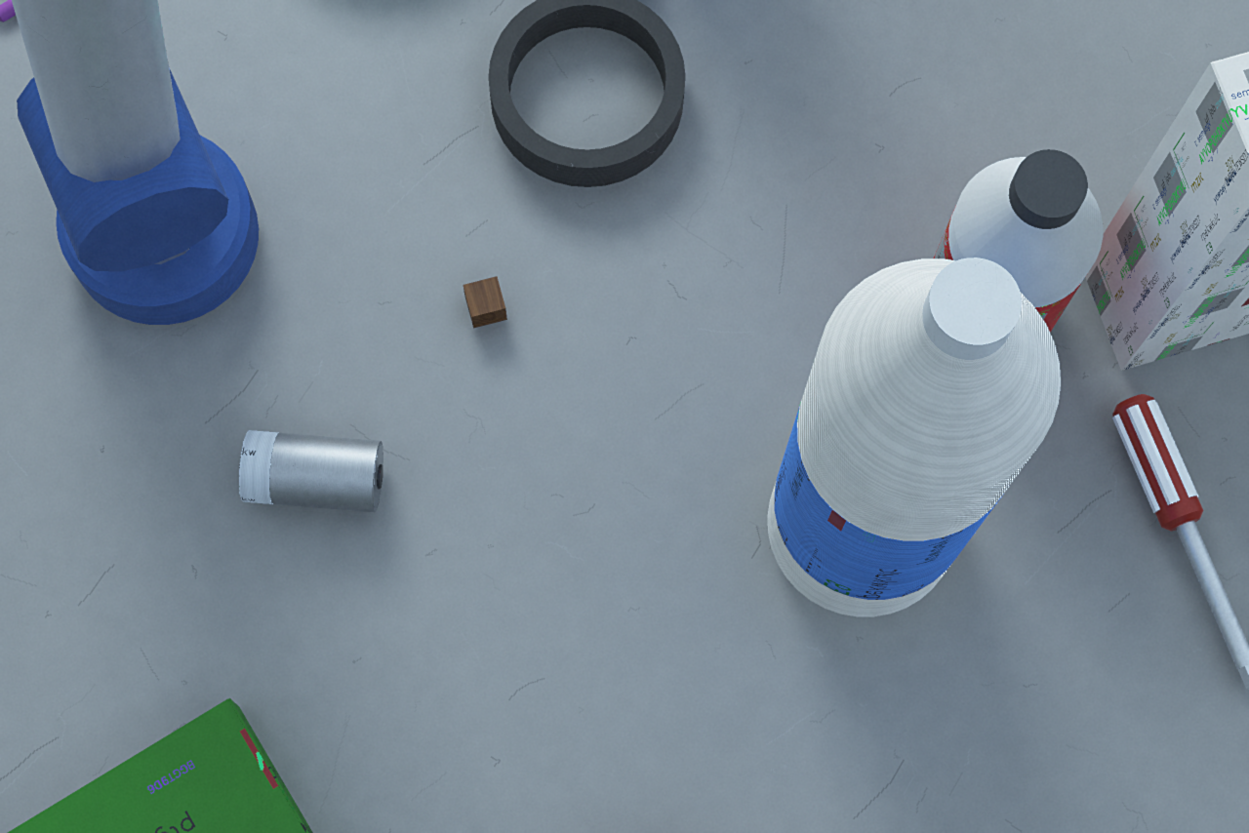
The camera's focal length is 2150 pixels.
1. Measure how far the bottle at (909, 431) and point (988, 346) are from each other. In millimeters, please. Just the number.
57
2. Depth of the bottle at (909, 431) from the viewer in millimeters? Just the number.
742
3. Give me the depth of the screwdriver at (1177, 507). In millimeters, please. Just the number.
978
